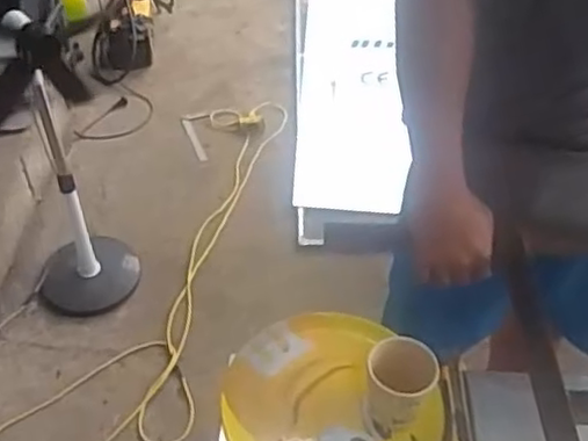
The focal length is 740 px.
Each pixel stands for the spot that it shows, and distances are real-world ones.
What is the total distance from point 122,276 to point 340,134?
913mm

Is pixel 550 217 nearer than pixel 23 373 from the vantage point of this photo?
Yes

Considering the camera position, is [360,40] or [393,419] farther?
[360,40]

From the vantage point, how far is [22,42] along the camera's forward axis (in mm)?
1378

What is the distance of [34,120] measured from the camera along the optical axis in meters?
2.230

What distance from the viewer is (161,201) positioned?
226.6cm

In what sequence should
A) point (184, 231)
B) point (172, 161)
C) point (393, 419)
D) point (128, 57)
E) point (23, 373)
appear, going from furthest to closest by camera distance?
point (128, 57), point (172, 161), point (184, 231), point (23, 373), point (393, 419)

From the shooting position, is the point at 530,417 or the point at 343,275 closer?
the point at 530,417

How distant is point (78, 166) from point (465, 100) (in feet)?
5.886

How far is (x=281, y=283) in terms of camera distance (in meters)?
1.984

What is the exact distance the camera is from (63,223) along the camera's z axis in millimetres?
2161

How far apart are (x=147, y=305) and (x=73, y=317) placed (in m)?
0.201

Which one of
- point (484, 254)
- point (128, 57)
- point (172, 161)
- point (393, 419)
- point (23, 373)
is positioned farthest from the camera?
point (128, 57)

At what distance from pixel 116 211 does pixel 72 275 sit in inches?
10.71

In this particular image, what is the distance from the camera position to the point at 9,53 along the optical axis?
1.373 meters

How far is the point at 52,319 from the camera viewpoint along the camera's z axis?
75.47 inches

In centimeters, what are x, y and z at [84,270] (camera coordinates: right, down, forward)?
(-55.7, 13.5, 192.7)

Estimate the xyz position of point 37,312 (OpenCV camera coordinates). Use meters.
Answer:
(-0.692, 0.251, 1.949)

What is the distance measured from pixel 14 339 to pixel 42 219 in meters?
0.431

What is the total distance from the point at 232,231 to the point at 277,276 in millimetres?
225

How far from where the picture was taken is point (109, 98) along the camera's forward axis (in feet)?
8.791

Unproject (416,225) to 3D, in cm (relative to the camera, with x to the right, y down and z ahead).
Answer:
(15.2, 0.6, 94.8)

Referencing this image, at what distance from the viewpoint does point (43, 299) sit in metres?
1.986
